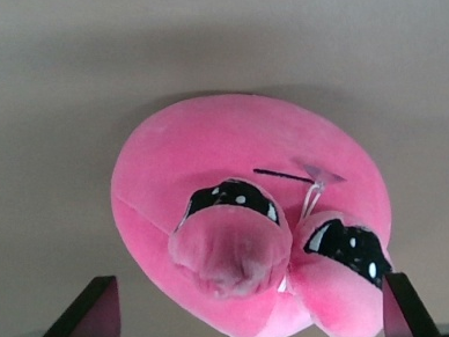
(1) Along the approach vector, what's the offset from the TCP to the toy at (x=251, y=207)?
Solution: approx. 3.6 centimeters
